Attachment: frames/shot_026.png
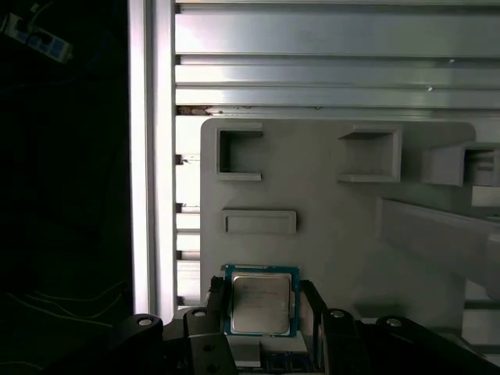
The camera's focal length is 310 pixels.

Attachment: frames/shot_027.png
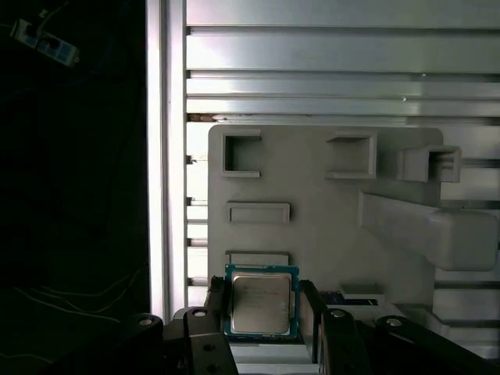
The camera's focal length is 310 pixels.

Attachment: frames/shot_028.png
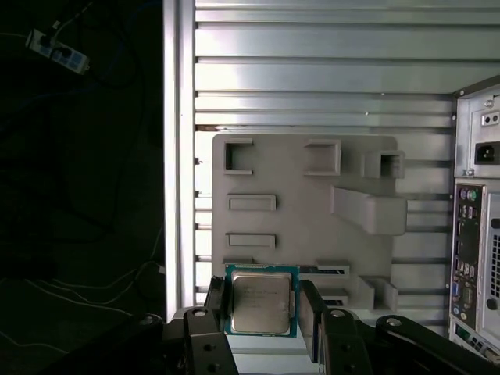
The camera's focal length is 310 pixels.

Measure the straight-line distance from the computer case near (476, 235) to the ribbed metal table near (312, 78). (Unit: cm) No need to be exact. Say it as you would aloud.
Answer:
twenty-five centimetres
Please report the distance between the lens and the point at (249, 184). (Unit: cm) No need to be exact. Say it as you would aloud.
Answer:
thirty-seven centimetres
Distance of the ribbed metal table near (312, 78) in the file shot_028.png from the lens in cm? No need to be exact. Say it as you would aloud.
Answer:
thirty-six centimetres
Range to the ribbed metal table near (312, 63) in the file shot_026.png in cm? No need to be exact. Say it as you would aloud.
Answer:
twenty-five centimetres
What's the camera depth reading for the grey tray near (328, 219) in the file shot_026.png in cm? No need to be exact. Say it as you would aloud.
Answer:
twenty-five centimetres
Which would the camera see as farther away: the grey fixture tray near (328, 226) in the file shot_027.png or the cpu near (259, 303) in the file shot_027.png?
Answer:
the grey fixture tray
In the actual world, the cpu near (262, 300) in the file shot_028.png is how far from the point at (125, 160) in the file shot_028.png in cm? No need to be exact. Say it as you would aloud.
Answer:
one hundred sixteen centimetres
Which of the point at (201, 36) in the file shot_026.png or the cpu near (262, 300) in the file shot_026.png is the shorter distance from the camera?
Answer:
the cpu near (262, 300) in the file shot_026.png
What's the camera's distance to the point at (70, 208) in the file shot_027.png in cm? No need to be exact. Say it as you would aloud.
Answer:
one hundred fourteen centimetres
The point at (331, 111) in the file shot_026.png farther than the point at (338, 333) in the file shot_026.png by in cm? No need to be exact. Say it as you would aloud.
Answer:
fifteen centimetres
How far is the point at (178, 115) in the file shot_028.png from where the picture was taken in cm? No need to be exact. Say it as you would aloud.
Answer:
thirty-seven centimetres
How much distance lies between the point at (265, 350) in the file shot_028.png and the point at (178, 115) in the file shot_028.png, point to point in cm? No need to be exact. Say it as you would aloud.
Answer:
thirty-one centimetres
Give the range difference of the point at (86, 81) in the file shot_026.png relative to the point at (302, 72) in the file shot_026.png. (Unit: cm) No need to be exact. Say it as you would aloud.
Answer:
eighty-one centimetres
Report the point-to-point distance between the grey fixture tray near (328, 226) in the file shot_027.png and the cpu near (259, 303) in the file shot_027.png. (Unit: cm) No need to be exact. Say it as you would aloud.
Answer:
fifteen centimetres
